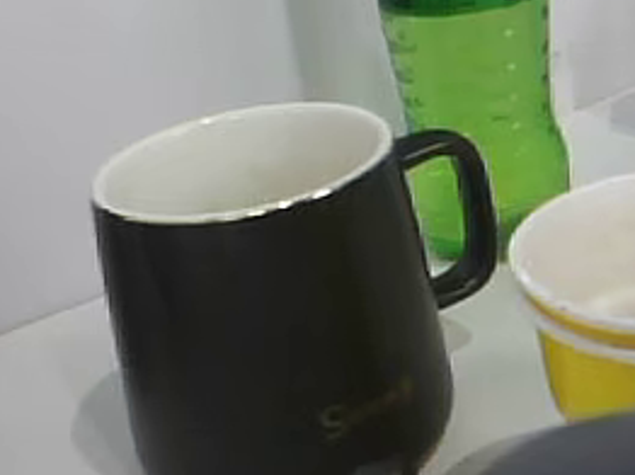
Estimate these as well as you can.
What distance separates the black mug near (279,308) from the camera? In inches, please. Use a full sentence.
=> From the viewpoint of this photo, the black mug near (279,308) is 11.3 inches away.
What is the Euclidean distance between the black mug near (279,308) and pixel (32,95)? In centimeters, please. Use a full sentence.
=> From the black mug near (279,308) to pixel (32,95) it is 18.9 centimeters.
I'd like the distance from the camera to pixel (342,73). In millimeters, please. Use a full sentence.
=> From the lens, pixel (342,73) is about 500 millimeters away.
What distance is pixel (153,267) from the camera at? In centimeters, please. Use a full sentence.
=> Measured from the camera, pixel (153,267) is 29.2 centimeters away.
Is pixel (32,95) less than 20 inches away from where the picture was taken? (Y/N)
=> Y
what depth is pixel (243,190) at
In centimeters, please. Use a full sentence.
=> The depth of pixel (243,190) is 34.9 centimeters.
